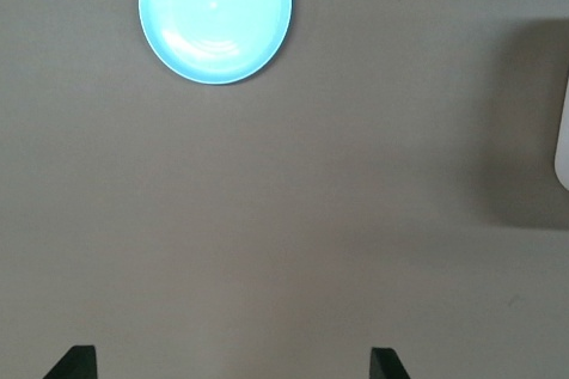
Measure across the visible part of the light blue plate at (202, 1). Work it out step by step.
Real size: about 18.5 cm
Edge pixels: (139, 1), (291, 1)
Size in the image = 291 - 139 = 152 px
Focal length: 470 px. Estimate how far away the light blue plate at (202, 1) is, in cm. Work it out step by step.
Distance from the camera = focal length * real size / size in the image = 470 * 18.5 / 152 = 57.2 cm
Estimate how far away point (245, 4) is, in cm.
56.1
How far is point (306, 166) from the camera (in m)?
0.61
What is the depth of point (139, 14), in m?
0.58
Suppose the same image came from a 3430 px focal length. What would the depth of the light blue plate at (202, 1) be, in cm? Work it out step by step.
Distance from the camera = focal length * real size / size in the image = 3430 * 18.5 / 152 = 417.5 cm
